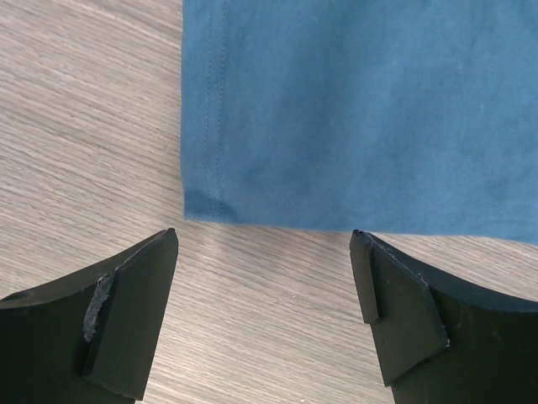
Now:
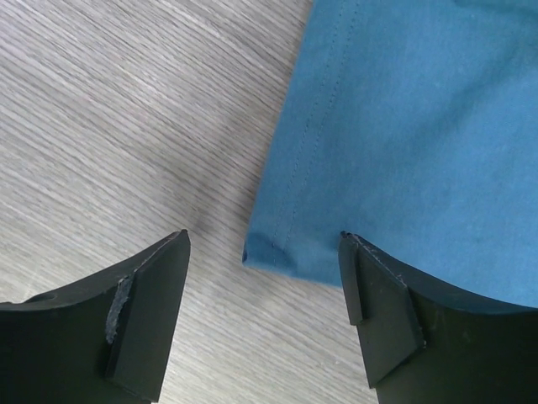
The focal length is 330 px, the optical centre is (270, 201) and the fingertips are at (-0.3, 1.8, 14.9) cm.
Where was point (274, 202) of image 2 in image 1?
[195, 158]
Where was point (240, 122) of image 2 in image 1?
[152, 91]
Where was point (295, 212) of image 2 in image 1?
[217, 163]
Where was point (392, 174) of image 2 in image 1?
[295, 110]
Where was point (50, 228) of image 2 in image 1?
[17, 219]
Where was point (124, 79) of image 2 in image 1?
[45, 74]
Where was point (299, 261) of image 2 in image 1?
[237, 208]
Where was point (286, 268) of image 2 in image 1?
[224, 216]
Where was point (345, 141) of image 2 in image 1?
[245, 89]
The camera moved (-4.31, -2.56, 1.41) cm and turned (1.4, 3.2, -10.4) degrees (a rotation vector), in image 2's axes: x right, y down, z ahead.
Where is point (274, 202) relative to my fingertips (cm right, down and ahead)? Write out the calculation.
Match in image 1: (195, 158)
Lens distortion: small
Corrected for the turn = (195, 158) rotated by (-1.4, -3.2, 10.4) degrees = (184, 151)
Parallax in x = 184 - 274 = -90 px
Pixels from centre = 184 - 270 = -86 px
Depth = (focal length * move right - pixels from centre * move ahead) / parallax = (330 * (-4.31) - (-86) * 1.41) / (-90) = (-1422.3 - (-121.26)) / (-90) = -1301.04 / (-90) = 14.5 cm
Right of the camera = (x - centre x) * depth / focal length = (274 - 270) * 14.5 / 330 = 0.2 cm
Down from the camera = (y - centre y) * depth / focal length = (202 - 201) * 14.5 / 330 = 0.0 cm
From the fingertips = (right, down, depth) - fingertips = (0.2, 0.0, 14.5) - (-0.3, 1.8, 14.9) = (0.5, -1.8, -0.4) cm
Between the fingers? maybe
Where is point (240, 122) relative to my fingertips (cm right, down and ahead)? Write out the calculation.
Match in image 1: (152, 91)
Lens distortion: small
Corrected for the turn = (152, 91) rotated by (-1.4, -3.2, 10.4) degrees = (154, 76)
Parallax in x = 154 - 240 = -86 px
Pixels from centre = 154 - 270 = -116 px
Depth = (focal length * move right - pixels from centre * move ahead) / parallax = (330 * (-4.31) - (-116) * 1.41) / (-86) = (-1422.3 - (-163.56)) / (-86) = -1258.74 / (-86) = 14.6 cm
Right of the camera = (x - centre x) * depth / focal length = (240 - 270) * 14.6 / 330 = -1.3 cm
Down from the camera = (y - centre y) * depth / focal length = (122 - 201) * 14.6 / 330 = -3.5 cm
From the fingertips = (right, down, depth) - fingertips = (-1.3, -3.5, 14.6) - (-0.3, 1.8, 14.9) = (-1.0, -5.3, -0.3) cm
Between the fingers? no
